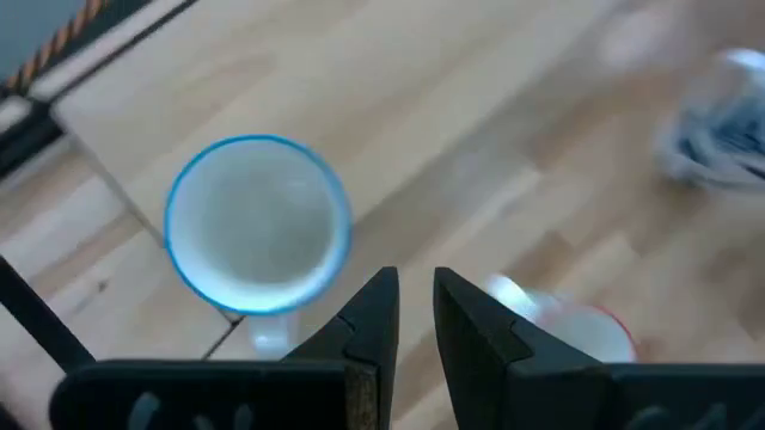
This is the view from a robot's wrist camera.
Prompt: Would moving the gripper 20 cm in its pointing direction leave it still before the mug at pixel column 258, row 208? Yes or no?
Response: no

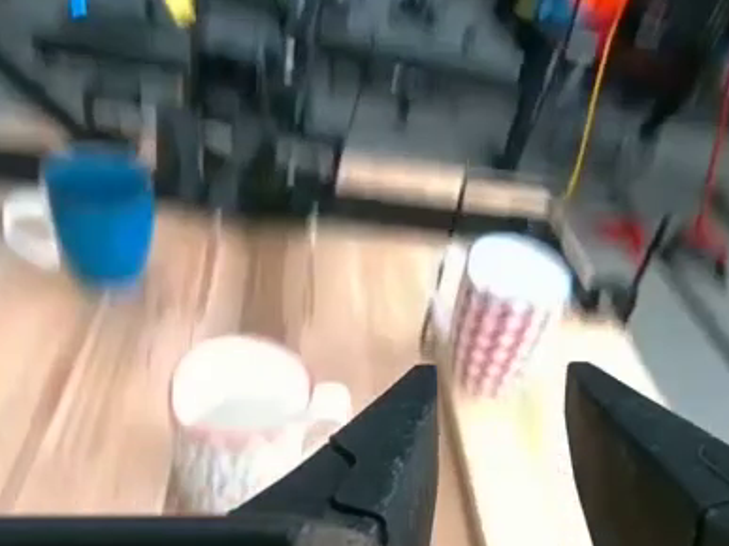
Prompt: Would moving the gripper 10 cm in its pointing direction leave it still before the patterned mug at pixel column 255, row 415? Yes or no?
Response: yes

